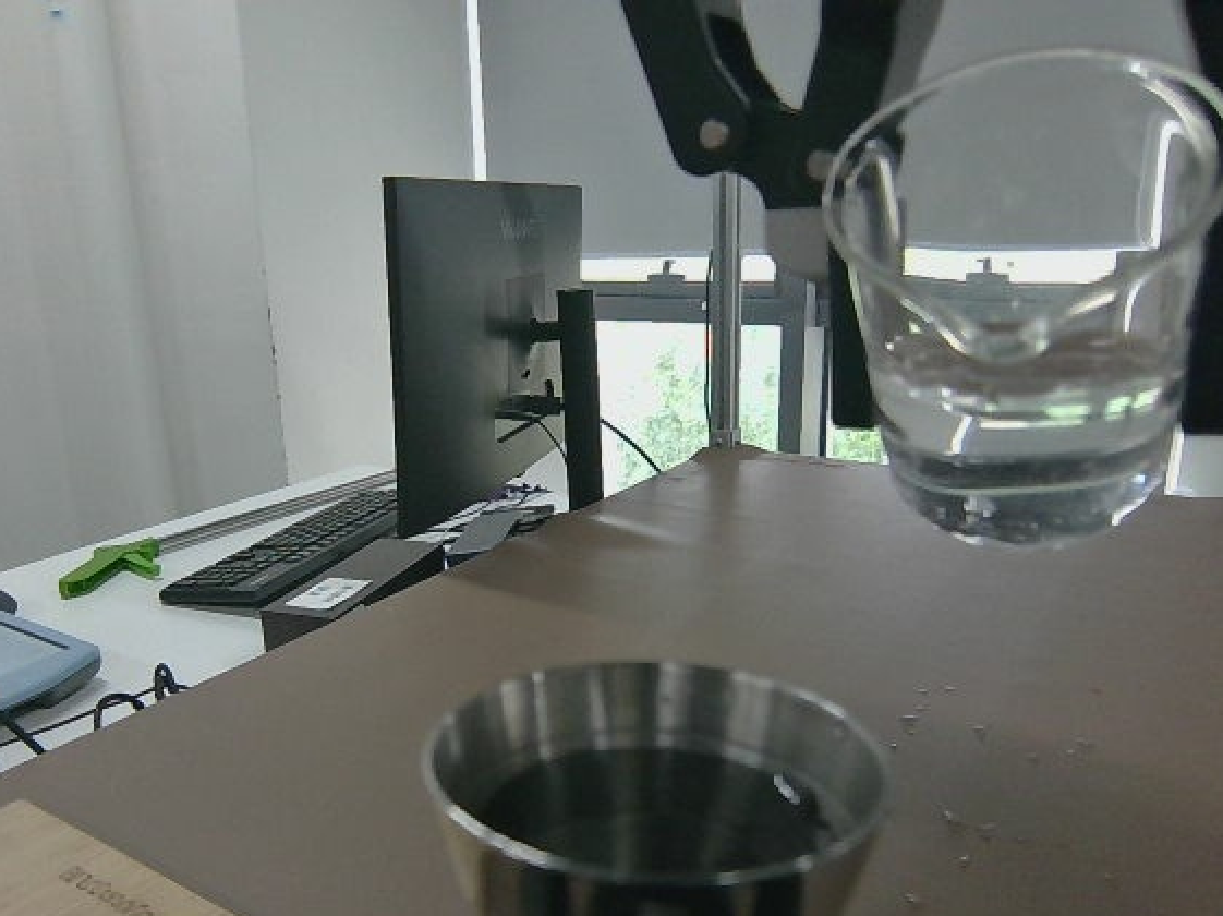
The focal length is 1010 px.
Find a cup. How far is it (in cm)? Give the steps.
Location: (1019, 212)
Opposite edges: (944, 528), (1065, 50)
Apparent size = √((1065 - 944)² + (528 - 50)²) = 493 px
Physical size ≈ 7.3 cm
Depth = focal length · physical size / apparent size = 1010 · 7.3 / 493 = 15.0 cm
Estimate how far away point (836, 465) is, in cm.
127.3
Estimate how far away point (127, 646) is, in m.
1.044
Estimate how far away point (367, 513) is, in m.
1.394
